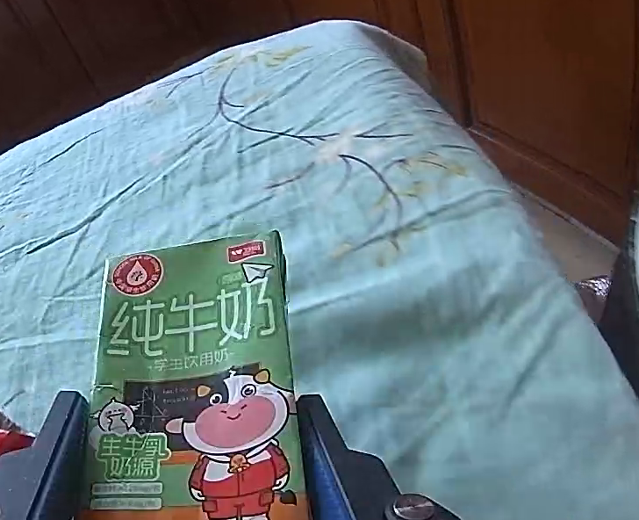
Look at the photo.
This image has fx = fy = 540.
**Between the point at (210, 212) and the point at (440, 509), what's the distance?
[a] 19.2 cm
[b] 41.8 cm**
[a] 19.2 cm

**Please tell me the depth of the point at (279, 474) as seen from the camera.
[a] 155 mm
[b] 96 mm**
[b] 96 mm

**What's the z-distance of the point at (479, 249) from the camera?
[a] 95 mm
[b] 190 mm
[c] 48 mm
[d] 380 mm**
[b] 190 mm

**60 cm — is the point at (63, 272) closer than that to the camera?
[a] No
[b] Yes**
[b] Yes

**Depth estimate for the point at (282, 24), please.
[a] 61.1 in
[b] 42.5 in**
[b] 42.5 in

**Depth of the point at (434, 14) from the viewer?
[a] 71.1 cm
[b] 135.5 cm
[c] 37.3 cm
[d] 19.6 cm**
[a] 71.1 cm

